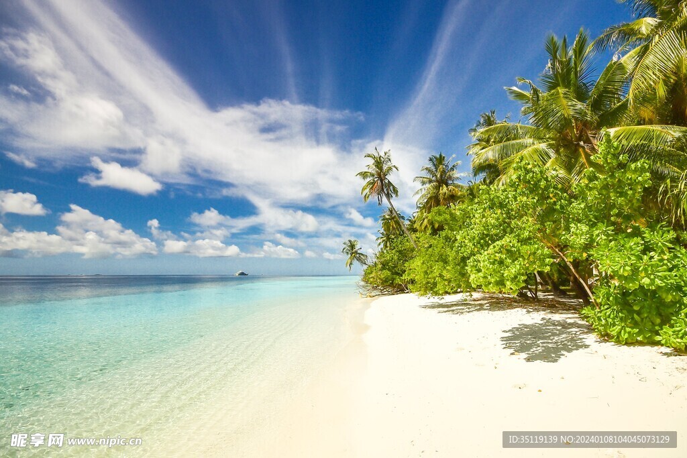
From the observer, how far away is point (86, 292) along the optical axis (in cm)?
4678

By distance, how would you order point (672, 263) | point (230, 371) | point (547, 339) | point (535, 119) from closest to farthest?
point (672, 263) → point (547, 339) → point (230, 371) → point (535, 119)

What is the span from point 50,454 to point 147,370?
13.0 feet

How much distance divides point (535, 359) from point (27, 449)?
9555 millimetres

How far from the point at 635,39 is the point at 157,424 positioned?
17791 millimetres

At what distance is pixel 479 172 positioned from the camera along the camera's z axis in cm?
2273

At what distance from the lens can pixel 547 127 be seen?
1114 cm

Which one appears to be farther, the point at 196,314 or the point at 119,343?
the point at 196,314

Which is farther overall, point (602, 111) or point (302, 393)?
point (602, 111)

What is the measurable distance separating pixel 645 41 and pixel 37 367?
23.2m

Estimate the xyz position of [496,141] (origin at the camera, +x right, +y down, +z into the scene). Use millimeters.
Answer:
(10203, -5875, 18594)

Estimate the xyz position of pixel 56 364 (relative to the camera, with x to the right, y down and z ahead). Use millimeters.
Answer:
(-9699, 4583, 9406)

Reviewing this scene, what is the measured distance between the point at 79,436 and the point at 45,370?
19.1 ft

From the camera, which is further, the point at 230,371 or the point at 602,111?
the point at 602,111

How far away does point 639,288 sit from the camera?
5465 millimetres

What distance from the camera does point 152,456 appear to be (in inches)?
177

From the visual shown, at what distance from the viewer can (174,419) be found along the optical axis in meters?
5.59

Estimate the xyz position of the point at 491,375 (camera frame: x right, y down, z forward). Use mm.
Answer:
(2859, 2826, 5375)

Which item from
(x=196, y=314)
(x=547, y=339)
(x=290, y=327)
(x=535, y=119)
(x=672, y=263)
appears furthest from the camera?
(x=196, y=314)

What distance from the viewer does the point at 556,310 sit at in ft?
33.2

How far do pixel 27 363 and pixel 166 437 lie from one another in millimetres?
9114

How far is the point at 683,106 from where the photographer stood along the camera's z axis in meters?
8.88

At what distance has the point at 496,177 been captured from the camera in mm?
21375
